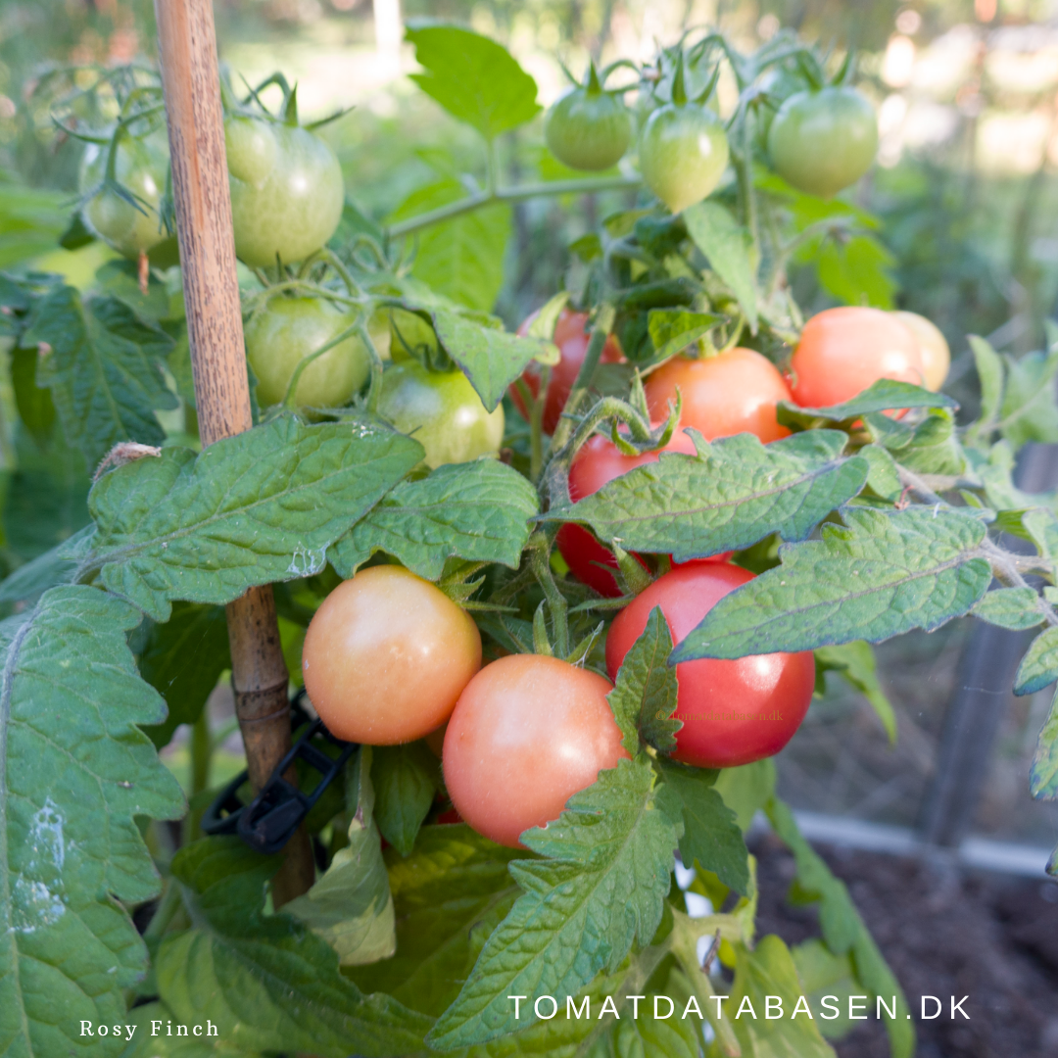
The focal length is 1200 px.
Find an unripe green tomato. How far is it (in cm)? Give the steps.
Pixel: (280, 190)
Opposite edges: (264, 120), (295, 261)
Size in pixels = √((295 - 264)² + (261 - 120)²) = 144 px
Real size ≈ 3.5 cm
Depth = focal length × real size / size in pixels = 1200 × 3.5 / 144 = 29.2 cm
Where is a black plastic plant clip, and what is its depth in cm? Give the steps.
Pixel: (277, 793)
Opposite edges: (210, 834), (340, 739)
Size in pixels = √((340 - 210)² + (834 - 739)²) = 161 px
Real size ≈ 3.8 cm
Depth = focal length × real size / size in pixels = 1200 × 3.8 / 161 = 28.3 cm
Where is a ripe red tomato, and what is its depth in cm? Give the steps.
Pixel: (712, 685)
Opposite edges: (652, 583), (776, 752)
Size in pixels = √((776 - 652)² + (752 - 583)²) = 210 px
Real size ≈ 4.6 cm
Depth = focal length × real size / size in pixels = 1200 × 4.6 / 210 = 26.3 cm
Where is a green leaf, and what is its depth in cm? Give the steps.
Pixel: (239, 507)
Opposite edges: (93, 558), (420, 448)
Size in pixels = √((420 - 93)² + (558 - 448)²) = 345 px
Real size ≈ 7.5 cm
Depth = focal length × real size / size in pixels = 1200 × 7.5 / 345 = 26.1 cm
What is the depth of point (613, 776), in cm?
24.8
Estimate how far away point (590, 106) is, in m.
0.33
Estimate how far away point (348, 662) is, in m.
0.26
